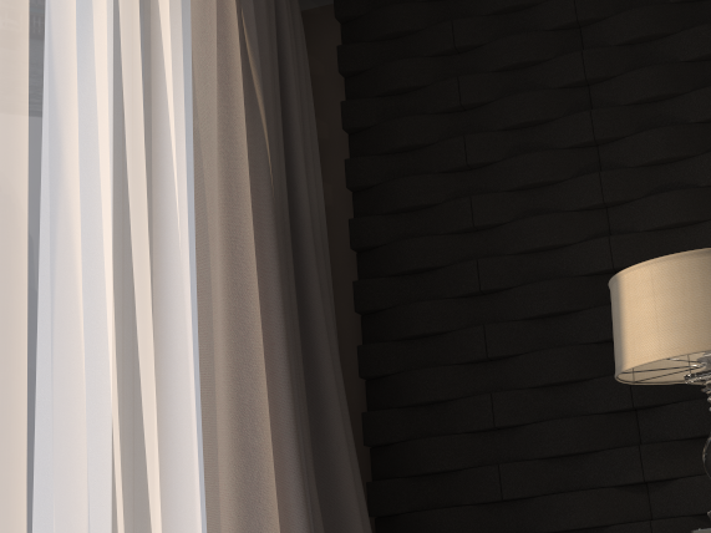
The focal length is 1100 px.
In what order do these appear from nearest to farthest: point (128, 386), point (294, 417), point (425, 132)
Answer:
point (128, 386) → point (294, 417) → point (425, 132)

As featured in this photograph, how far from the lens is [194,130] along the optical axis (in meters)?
2.56

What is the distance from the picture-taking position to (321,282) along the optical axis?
3320 millimetres

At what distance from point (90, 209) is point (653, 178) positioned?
5.70 feet

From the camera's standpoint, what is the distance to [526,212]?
128 inches

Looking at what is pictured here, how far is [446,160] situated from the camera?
337 cm

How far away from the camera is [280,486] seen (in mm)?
2592

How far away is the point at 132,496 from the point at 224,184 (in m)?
0.86

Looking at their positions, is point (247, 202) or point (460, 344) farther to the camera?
point (460, 344)

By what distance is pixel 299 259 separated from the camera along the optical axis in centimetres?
316

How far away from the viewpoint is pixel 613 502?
296 centimetres

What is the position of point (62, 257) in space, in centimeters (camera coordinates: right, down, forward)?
(-46, -2, 183)

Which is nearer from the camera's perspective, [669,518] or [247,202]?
[247,202]

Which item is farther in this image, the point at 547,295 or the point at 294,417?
the point at 547,295

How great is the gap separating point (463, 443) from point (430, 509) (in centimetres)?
21

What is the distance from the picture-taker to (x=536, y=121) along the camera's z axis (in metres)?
3.28

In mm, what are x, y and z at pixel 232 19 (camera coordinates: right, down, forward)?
(-310, -628, 2818)

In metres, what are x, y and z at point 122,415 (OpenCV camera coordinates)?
(-0.42, 0.27, 2.10)

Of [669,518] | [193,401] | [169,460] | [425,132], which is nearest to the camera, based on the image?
[169,460]

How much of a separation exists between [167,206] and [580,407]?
4.41 ft

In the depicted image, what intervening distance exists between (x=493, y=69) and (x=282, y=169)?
29.8 inches

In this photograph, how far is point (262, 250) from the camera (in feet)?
8.98

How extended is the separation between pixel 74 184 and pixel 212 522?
0.85m
